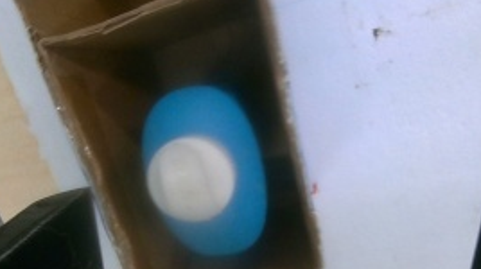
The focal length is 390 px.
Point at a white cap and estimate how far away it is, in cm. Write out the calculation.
Location: (191, 169)
Opposite edges: (148, 179), (234, 179)
Size in the image = 234 − 148 = 86 px
Physical size ≈ 3.2 cm
Distance from the camera = focal length × physical size ÷ size in the image = 390 × 3.2 ÷ 86 = 14.5 cm
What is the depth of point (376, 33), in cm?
30.5
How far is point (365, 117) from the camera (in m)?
0.324
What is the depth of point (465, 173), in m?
0.332
